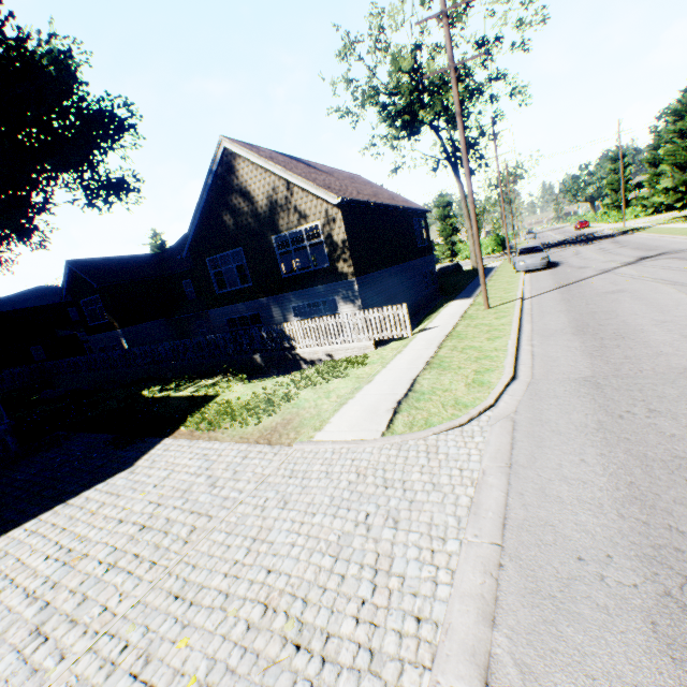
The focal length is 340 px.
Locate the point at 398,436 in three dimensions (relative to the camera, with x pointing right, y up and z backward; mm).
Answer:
(939, -1576, -5832)

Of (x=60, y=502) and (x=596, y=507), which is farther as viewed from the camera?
(x=60, y=502)

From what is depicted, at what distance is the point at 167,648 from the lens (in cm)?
318

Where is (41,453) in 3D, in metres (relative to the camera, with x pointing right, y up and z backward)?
(-8.51, -3.10, -9.67)

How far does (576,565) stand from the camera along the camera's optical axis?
3062 millimetres

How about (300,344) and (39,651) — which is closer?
(39,651)

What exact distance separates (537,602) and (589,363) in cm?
583

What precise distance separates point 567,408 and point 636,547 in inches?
111

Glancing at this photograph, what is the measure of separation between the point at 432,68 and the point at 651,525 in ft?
114

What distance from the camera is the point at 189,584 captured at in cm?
388

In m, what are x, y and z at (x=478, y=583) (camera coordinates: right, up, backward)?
(1.22, -2.17, -3.11)

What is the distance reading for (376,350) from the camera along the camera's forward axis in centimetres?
1259

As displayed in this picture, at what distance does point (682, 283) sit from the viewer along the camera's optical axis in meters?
11.4

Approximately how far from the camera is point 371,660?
2.70m

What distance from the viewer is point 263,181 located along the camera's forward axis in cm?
1653

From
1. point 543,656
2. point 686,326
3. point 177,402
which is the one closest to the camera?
point 543,656

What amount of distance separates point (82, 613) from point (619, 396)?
7.95 metres

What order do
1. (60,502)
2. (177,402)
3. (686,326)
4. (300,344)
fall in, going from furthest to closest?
1. (300,344)
2. (177,402)
3. (686,326)
4. (60,502)

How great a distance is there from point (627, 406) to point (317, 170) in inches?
772

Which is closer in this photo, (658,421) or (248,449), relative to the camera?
(658,421)

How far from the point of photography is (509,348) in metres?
8.85

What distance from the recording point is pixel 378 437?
5.96 meters

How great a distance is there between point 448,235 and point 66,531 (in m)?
54.4
